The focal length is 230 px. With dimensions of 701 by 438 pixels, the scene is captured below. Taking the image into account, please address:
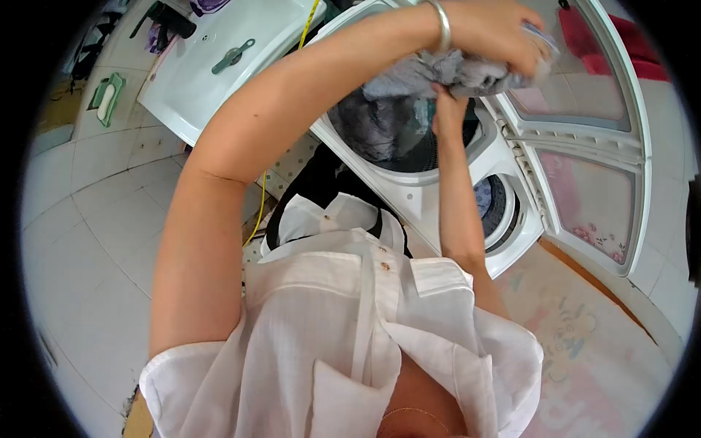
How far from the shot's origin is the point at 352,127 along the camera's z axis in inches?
30.71

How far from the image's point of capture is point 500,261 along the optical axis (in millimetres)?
588

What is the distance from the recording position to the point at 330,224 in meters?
0.371

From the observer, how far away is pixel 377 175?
1.557 ft

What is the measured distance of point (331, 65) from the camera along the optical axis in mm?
112

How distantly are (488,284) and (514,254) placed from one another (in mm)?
401

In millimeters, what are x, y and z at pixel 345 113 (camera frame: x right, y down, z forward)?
(-64, -437, 751)

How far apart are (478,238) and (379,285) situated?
0.763ft

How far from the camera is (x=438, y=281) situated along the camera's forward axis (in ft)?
0.760

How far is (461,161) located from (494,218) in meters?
0.493

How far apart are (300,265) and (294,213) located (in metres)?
0.244

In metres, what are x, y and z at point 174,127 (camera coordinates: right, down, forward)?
(-0.502, -0.276, 0.389)

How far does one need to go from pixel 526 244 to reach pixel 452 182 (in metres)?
0.442

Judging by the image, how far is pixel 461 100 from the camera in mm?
304

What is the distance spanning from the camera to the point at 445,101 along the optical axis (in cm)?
30.0

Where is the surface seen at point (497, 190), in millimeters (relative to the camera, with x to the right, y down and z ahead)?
(486, -144, 695)

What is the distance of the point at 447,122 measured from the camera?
0.318m
